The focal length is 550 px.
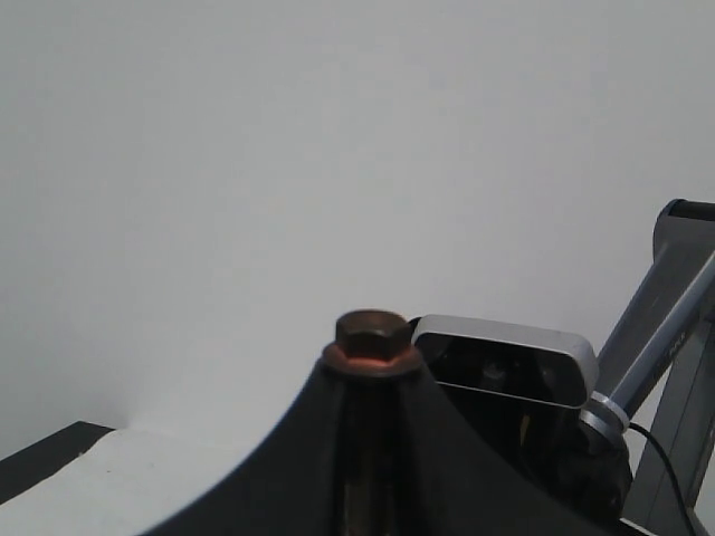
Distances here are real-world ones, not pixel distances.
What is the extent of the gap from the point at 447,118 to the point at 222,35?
0.294 metres

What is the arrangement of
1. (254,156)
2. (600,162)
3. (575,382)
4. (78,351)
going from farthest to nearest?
(78,351)
(254,156)
(600,162)
(575,382)

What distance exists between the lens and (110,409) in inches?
32.77

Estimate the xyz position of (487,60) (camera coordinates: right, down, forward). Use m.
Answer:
(0.142, -0.201, 0.608)

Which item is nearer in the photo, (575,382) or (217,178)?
(575,382)

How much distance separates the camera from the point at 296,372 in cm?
74.8

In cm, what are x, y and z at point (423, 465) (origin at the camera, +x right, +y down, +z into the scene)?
(0.9, 3.2, 7.9)

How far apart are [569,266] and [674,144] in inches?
6.47

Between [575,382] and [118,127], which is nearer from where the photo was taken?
[575,382]

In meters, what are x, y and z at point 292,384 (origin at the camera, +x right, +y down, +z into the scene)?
(-0.090, 0.192, 0.754)

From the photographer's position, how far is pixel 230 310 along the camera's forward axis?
29.58 inches

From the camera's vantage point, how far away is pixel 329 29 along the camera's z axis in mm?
647

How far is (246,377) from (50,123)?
44.1cm

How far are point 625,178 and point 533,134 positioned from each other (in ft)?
0.349

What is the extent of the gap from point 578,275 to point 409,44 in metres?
0.325

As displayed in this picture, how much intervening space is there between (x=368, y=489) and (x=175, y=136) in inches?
27.25

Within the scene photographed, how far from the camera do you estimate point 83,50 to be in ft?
2.395

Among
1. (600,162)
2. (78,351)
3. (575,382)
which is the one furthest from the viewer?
(78,351)

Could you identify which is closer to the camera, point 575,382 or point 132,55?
point 575,382

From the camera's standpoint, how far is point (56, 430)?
85.1cm

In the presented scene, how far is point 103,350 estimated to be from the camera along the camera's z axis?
2.679 feet

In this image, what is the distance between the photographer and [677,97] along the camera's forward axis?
568 millimetres

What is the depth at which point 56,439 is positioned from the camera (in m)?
0.787
